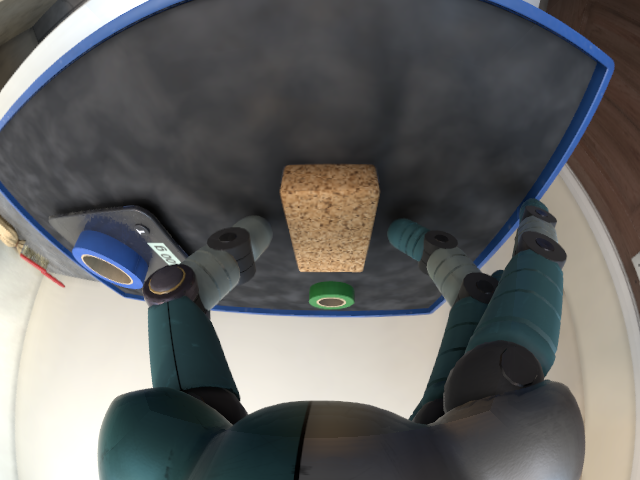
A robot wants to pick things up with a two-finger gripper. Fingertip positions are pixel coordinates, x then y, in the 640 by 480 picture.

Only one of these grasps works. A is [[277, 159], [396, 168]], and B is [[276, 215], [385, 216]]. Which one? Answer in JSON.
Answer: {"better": "B", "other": "off_balance"}

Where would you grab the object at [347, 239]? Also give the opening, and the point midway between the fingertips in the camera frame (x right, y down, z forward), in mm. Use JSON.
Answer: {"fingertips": [[280, 218], [381, 217]], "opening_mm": 83, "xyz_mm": [9, -18, 204]}

